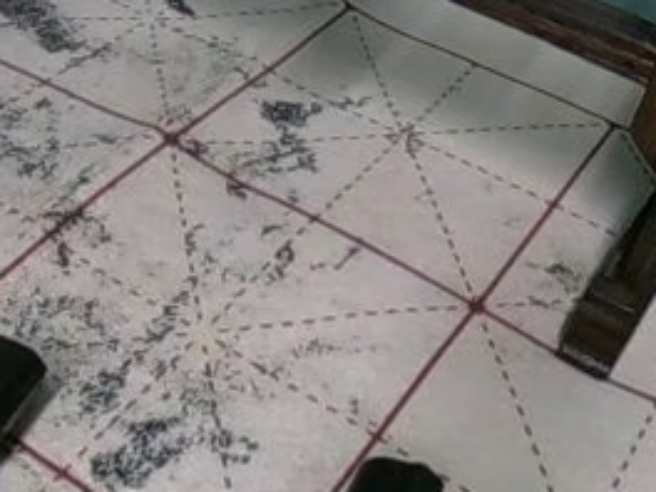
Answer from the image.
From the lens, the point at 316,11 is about 350 mm away.
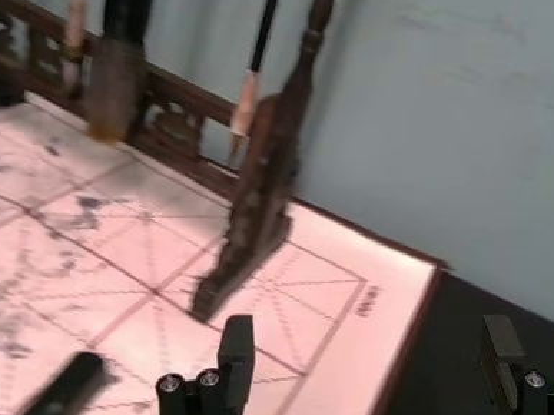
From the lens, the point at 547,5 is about 330 mm away.
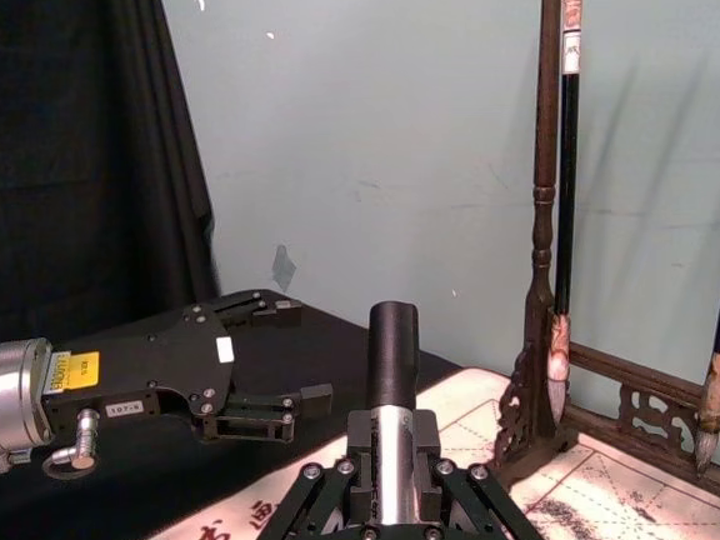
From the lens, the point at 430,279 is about 547 mm away.
